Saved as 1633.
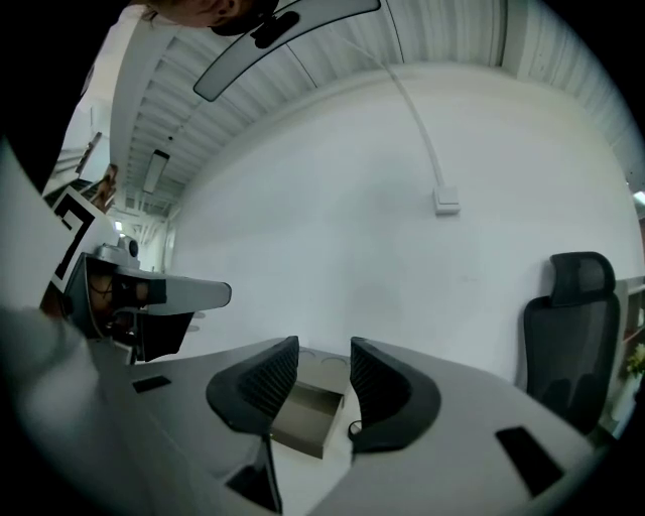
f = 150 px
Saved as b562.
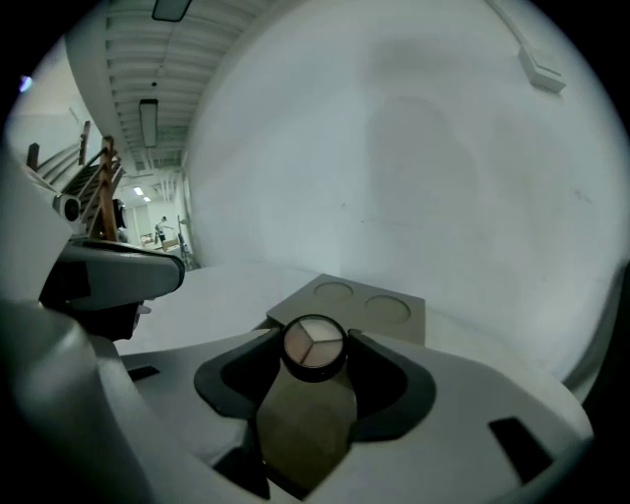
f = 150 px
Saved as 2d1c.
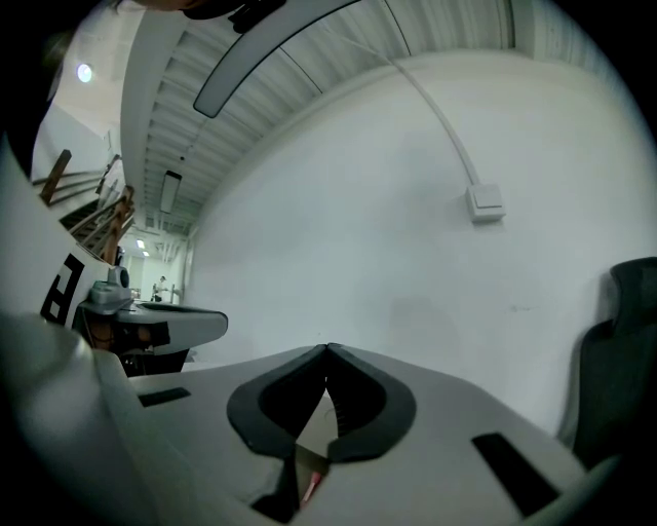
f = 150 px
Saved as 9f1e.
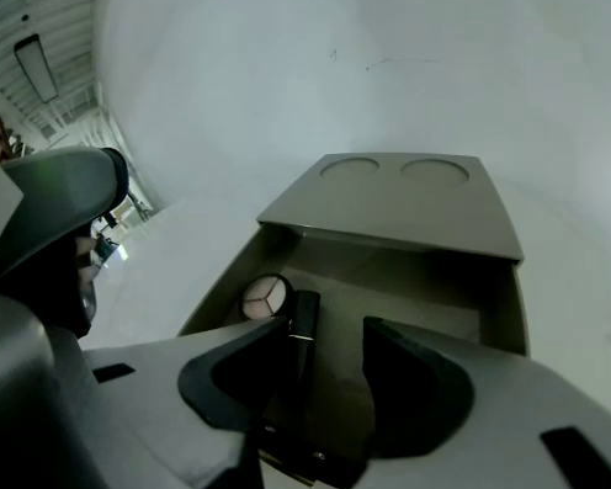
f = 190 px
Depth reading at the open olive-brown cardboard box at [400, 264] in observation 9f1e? 173 mm.
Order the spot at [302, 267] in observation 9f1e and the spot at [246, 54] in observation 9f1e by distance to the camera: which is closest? The spot at [302, 267] in observation 9f1e.
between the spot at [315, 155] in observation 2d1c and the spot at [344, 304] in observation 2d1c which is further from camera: The spot at [315, 155] in observation 2d1c.
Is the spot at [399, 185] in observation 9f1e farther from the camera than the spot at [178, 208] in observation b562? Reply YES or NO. NO.
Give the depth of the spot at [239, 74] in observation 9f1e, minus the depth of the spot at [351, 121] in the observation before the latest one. -66 mm.
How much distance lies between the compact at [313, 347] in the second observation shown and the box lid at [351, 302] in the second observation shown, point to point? 184 mm.
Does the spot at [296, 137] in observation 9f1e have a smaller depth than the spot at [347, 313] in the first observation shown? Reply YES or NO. YES.
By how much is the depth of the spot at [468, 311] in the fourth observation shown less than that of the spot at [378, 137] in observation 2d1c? 251 mm.
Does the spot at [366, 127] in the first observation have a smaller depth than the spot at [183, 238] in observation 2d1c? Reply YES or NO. YES.
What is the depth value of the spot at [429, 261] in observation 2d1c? 297 mm.
